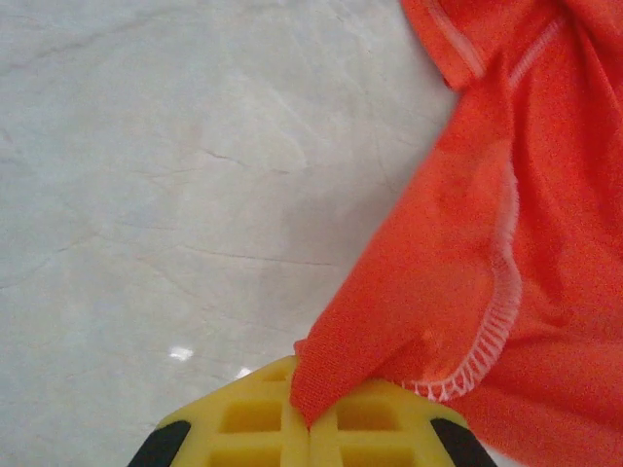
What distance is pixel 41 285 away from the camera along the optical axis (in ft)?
0.699

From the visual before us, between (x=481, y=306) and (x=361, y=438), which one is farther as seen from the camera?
(x=481, y=306)

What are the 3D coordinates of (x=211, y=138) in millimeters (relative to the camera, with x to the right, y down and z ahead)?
(-51, -53, 209)

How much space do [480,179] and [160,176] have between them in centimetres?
17.4

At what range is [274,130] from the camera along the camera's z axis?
208 millimetres

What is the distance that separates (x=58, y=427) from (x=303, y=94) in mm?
234

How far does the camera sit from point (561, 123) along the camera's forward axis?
0.210 metres

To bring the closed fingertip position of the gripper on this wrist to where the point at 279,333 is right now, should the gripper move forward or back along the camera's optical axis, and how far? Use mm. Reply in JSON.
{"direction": "forward", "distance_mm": 120}

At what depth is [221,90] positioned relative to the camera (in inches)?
8.18

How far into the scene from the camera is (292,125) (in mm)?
208

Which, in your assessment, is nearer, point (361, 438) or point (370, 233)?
point (361, 438)

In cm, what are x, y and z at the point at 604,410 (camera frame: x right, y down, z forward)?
(15.8, 9.3, 20.1)

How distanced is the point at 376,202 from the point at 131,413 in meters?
0.182

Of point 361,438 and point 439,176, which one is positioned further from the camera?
point 439,176

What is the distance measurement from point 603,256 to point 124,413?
0.281 metres

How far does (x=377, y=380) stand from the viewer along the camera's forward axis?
0.076m

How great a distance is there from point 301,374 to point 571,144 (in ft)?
0.700

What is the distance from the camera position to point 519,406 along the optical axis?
19.9 centimetres

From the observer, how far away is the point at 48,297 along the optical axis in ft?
0.700

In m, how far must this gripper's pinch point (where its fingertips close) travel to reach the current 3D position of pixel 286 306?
0.120

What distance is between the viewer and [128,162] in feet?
0.688

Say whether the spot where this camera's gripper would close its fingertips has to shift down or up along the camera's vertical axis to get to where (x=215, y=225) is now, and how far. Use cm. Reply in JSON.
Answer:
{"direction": "up", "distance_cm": 4.0}

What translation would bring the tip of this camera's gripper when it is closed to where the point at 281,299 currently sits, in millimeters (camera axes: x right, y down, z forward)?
(-14, 0, 119)

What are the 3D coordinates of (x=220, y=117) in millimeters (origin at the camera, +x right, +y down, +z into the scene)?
(-47, -64, 208)

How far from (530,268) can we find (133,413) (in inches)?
9.39
